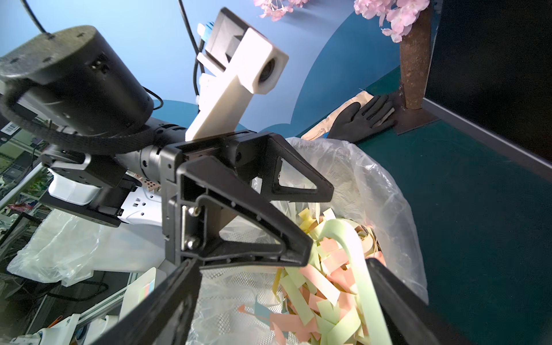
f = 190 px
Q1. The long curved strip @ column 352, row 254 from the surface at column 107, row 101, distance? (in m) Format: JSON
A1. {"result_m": 0.169}

